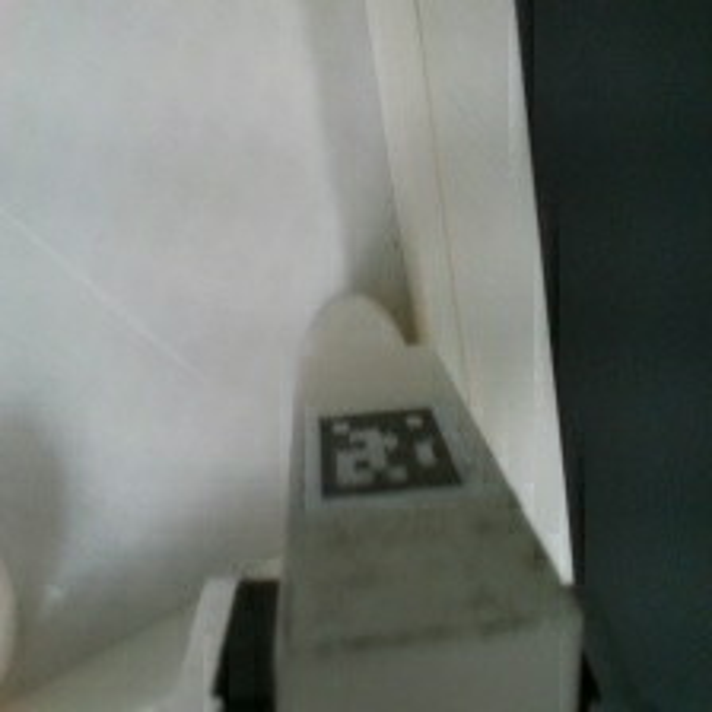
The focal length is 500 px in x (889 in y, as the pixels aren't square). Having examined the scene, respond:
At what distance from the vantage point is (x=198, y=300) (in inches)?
5.14

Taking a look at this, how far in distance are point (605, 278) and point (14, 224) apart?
0.517 feet

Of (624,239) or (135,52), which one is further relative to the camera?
(624,239)

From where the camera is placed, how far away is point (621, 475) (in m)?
0.156

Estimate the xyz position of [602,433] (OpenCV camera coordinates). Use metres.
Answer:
(0.073, 0.014, 0.153)

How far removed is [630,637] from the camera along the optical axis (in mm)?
165

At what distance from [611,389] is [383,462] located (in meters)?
0.109

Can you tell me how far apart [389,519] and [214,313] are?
0.083 m

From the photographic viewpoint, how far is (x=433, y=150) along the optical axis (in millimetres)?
108

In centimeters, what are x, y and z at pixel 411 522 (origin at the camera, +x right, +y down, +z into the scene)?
(0.6, 1.2, 6.1)

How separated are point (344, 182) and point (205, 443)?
0.054 m

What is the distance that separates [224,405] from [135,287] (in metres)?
0.028

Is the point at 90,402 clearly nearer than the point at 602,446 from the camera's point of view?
Yes

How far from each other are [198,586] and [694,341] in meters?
0.152

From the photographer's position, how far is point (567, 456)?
0.153 m

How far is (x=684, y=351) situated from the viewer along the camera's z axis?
15.3cm

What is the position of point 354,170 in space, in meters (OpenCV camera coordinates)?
(-0.002, -0.026, 0.131)

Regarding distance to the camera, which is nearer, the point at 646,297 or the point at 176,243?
the point at 176,243

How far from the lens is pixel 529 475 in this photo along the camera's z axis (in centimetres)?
12.1

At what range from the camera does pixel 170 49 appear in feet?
0.400

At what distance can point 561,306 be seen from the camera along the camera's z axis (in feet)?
0.479
